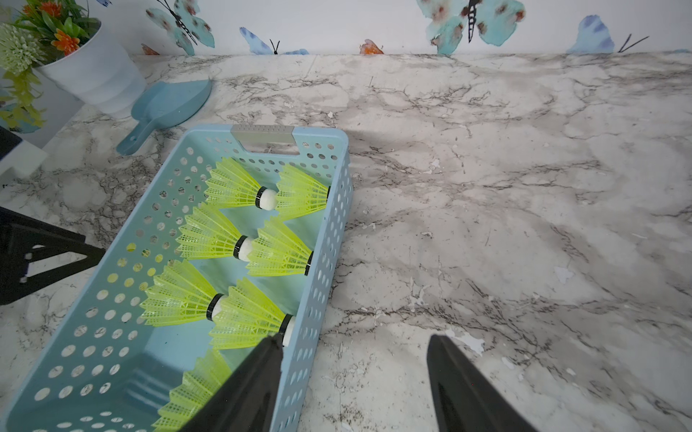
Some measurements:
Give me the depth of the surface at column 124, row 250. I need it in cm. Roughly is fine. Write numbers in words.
Twenty-three centimetres

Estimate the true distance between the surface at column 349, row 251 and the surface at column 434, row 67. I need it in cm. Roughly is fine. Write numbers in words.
Thirty-one centimetres

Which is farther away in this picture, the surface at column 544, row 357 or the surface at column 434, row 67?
The surface at column 434, row 67

